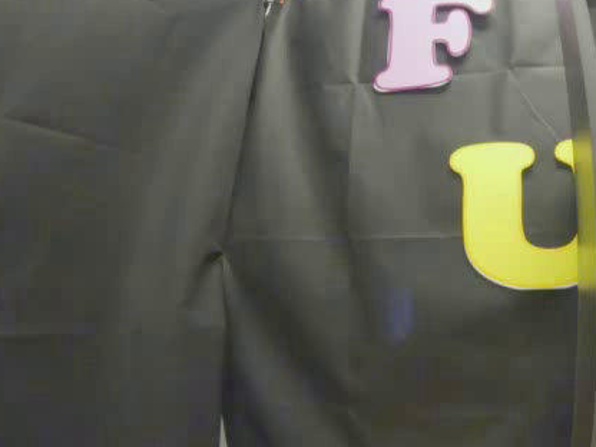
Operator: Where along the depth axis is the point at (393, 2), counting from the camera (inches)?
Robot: 42.9 in
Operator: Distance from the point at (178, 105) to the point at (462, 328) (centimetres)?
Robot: 84.2 cm
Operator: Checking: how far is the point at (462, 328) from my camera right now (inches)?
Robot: 31.9 in
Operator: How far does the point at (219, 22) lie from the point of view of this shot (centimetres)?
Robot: 116.7 cm
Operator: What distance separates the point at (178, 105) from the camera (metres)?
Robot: 1.037 m
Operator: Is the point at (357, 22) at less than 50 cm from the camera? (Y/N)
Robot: N
